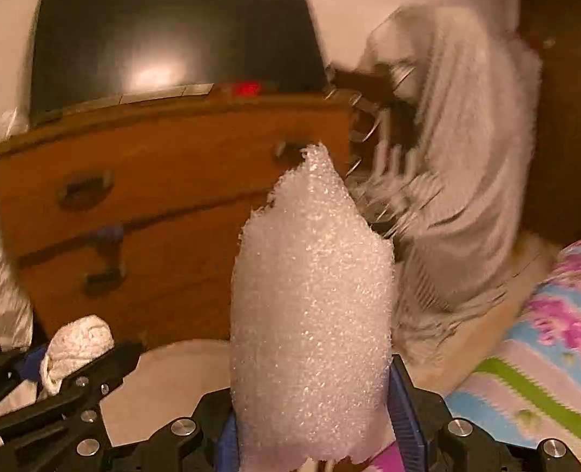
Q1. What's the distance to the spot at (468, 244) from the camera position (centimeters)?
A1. 111 centimeters

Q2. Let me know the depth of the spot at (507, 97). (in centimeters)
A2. 126 centimeters

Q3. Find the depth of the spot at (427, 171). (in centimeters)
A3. 113 centimeters

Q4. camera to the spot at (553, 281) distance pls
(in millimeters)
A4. 601 millimeters

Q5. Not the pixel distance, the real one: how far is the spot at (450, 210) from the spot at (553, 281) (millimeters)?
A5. 507 millimeters

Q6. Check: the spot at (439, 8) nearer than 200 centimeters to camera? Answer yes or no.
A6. yes

